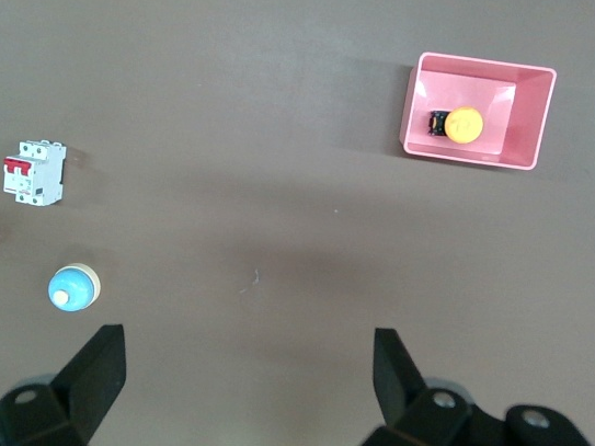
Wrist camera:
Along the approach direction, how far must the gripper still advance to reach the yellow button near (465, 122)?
Roughly 0.29 metres ahead of the tips.
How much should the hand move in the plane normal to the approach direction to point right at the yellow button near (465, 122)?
Go 0.21 metres to the right and 0.09 metres up.
